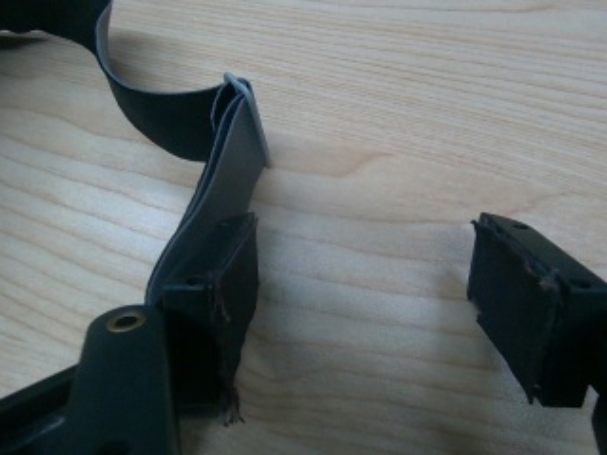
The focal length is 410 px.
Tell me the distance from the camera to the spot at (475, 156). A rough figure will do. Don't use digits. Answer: Thirteen centimetres
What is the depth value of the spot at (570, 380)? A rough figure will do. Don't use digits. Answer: Seven centimetres
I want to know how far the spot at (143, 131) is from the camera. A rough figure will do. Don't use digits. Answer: Fourteen centimetres
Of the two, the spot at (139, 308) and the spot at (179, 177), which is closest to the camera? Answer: The spot at (139, 308)
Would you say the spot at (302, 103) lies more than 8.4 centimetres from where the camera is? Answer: Yep
